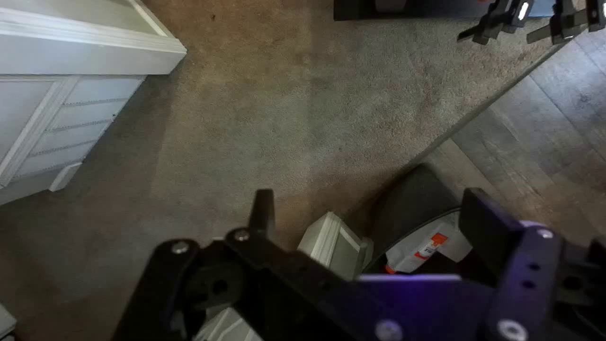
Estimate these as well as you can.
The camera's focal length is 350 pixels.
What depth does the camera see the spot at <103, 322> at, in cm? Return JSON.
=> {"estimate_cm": 178.7}
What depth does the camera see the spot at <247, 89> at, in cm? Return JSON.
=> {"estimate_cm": 131.1}
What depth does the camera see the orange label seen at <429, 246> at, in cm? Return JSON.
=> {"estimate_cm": 105.8}
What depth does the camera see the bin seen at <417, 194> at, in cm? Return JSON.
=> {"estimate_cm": 94.8}
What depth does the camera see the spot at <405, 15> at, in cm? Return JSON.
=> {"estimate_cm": 110.0}
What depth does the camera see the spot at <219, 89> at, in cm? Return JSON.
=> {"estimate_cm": 133.3}
